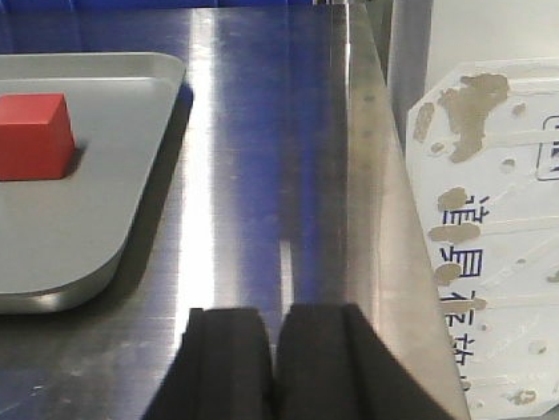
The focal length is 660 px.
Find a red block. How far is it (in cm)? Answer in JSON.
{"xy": [28, 138], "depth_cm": 34.7}
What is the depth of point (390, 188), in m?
0.351
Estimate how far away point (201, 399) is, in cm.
8.7
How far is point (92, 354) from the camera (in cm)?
26.6
